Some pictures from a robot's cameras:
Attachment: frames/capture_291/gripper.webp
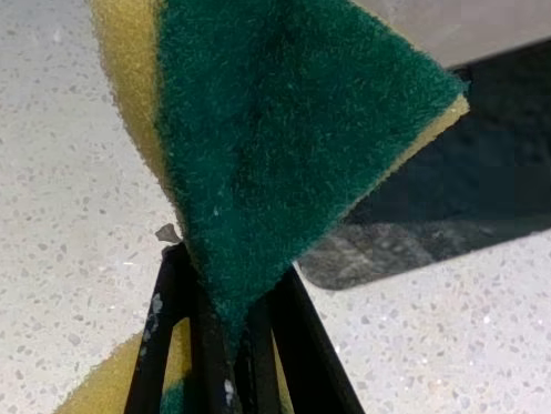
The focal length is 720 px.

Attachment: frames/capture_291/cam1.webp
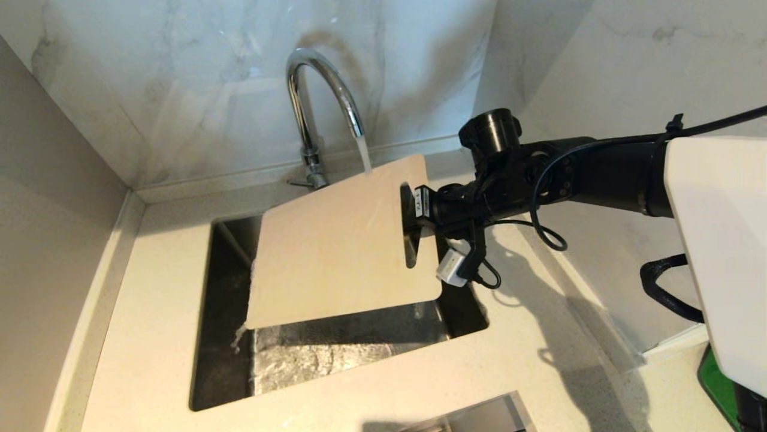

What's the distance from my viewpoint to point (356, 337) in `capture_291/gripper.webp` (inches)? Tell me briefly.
The camera is 13.1 inches from point (356, 337) in `capture_291/gripper.webp`.

